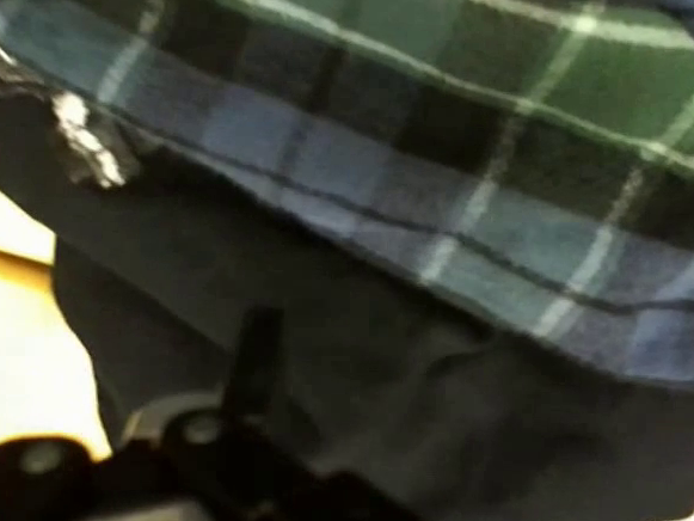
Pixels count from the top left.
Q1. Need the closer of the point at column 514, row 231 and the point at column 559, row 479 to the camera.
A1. The point at column 514, row 231.

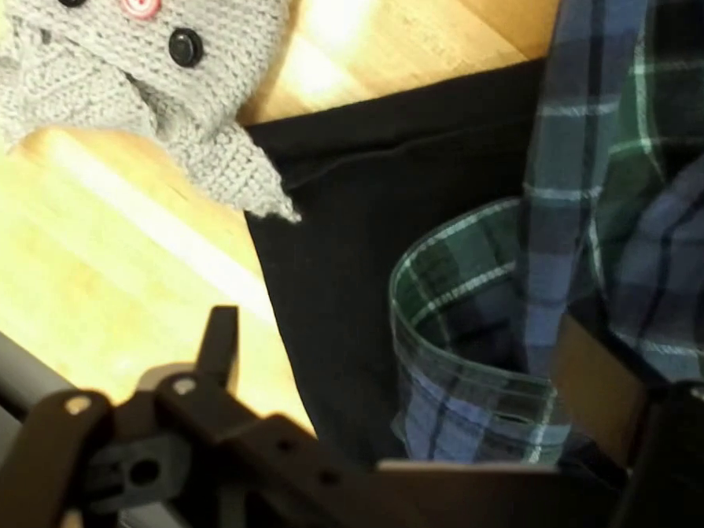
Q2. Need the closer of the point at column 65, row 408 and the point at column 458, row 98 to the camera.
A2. The point at column 65, row 408.

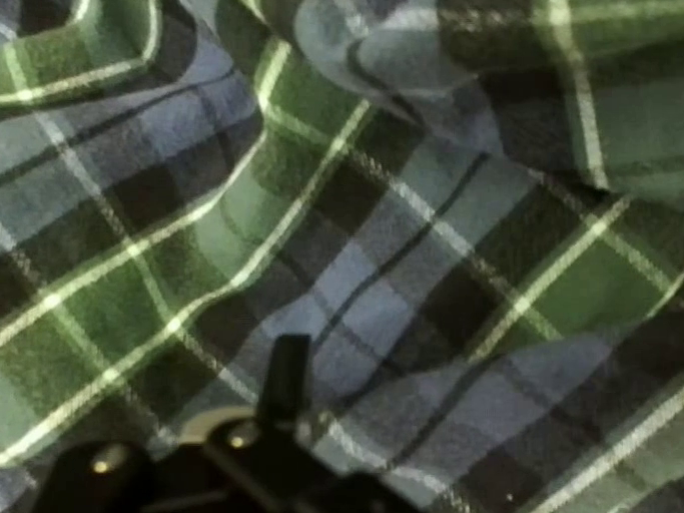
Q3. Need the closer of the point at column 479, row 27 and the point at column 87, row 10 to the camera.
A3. The point at column 479, row 27.

